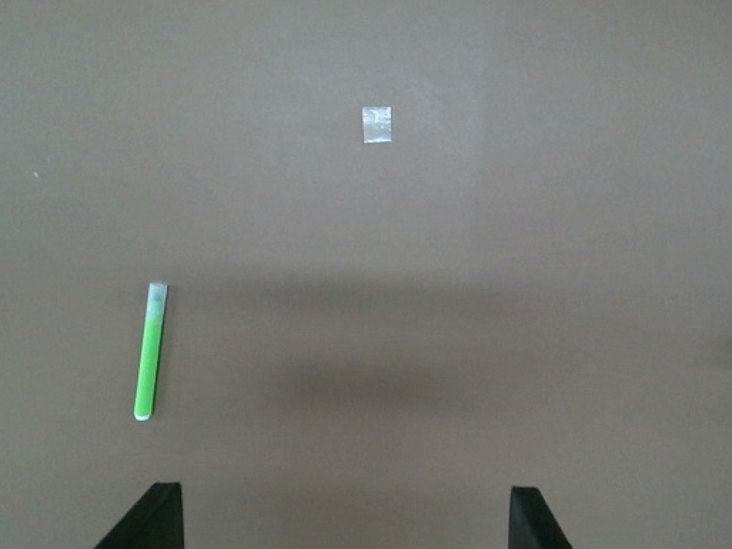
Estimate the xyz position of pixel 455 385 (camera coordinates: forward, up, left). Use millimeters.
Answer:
(524, -107, -86)

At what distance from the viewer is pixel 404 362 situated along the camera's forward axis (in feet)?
1.712

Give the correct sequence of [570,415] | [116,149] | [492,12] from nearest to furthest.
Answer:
[492,12]
[116,149]
[570,415]

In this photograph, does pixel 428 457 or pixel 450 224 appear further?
pixel 428 457

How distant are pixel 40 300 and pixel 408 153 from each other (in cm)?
36.5

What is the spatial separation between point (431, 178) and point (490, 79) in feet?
0.316

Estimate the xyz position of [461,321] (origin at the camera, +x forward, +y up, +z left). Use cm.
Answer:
(51.3, -4.4, -8.9)

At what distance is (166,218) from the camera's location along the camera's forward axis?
0.500 meters

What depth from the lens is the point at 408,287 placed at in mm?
508

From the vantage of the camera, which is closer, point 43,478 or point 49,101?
point 49,101

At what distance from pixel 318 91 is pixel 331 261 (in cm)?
14.7

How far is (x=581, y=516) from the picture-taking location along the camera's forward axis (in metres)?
0.542

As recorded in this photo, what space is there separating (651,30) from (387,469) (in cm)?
46.1

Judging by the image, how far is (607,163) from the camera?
48.0cm

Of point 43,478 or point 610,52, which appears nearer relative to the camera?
point 610,52

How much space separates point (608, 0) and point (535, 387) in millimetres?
344

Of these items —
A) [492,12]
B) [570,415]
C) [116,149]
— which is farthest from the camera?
[570,415]

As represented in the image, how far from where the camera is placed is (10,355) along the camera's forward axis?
20.88 inches

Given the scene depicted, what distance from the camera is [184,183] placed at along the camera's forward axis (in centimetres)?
49.4

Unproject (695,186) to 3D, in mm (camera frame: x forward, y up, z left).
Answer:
(481, 79, -293)

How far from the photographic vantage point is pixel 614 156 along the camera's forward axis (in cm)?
47.8

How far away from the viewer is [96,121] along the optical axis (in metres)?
0.486

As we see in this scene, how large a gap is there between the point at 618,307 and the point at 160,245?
42.4 centimetres
